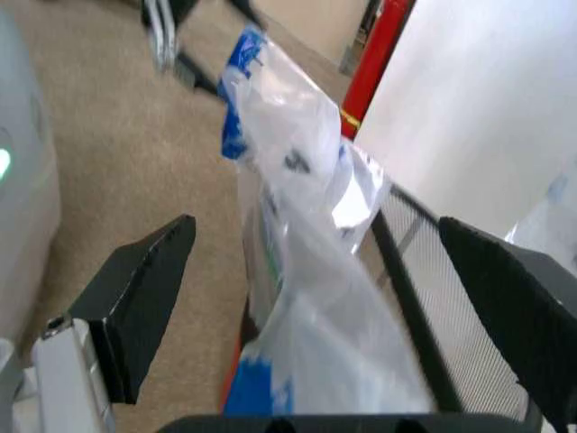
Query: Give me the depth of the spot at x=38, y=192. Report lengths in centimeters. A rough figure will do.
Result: 28
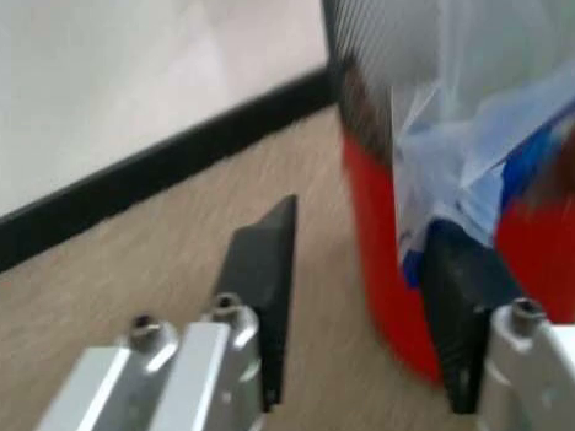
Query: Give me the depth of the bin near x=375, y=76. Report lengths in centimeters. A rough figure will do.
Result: 19
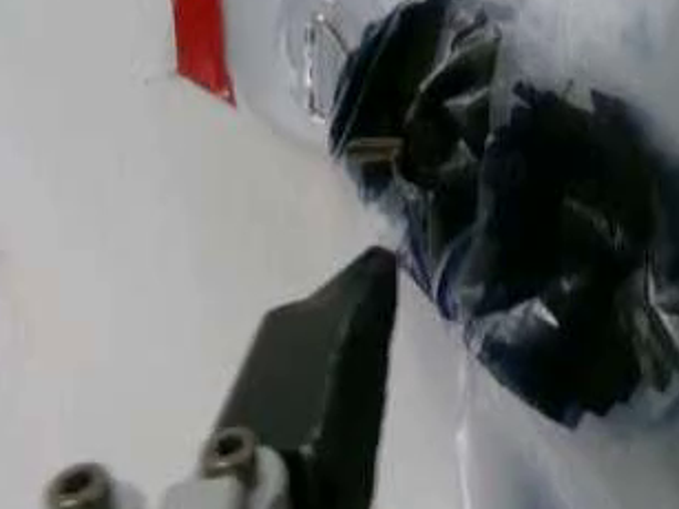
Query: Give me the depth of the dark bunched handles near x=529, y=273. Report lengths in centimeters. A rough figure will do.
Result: 13
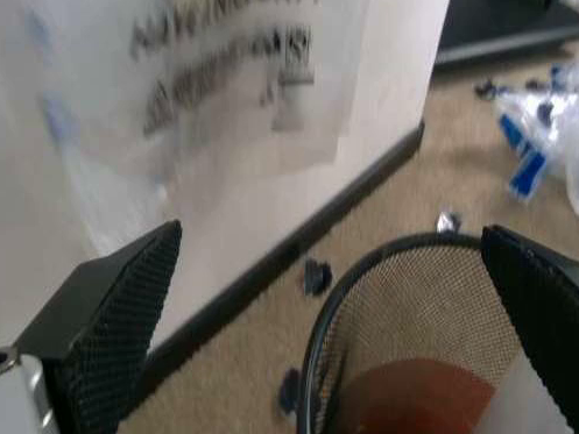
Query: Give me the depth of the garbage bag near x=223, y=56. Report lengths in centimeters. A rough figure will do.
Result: 33
